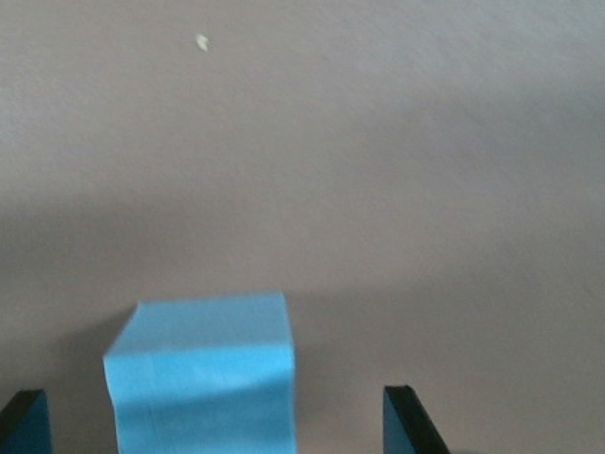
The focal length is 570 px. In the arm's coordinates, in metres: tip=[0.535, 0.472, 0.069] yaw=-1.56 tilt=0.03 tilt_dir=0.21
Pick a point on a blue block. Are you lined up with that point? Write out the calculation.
Blue block: pixel (209, 432)
Going straight down, the gripper lands at: (217, 398)
Error right in the picture ~ -0.002 m
Error up in the picture ~ -0.011 m
Picture right, in the arm's axes = (cos(yaw), sin(yaw)) = (cos(-1.56), sin(-1.56)) = (0.011, -1.000)
Picture up, in the arm's axes = (-sin(yaw), cos(yaw)) = (1.000, 0.011)
Move = error right * picture right + error up * picture up = -0.002 * (0.011, -1.000) + (-0.011) * (1.000, 0.011) = (-0.011, 0.002) m
Target = tip + move = (0.535, 0.472) + (-0.011, 0.002) = (0.524, 0.474) m
Length of the move = sqrt((-0.011)**2 + 0.002**2) = 0.011 m
Lined up (within 0.02 m)? 0.011 < 0.02, so yes
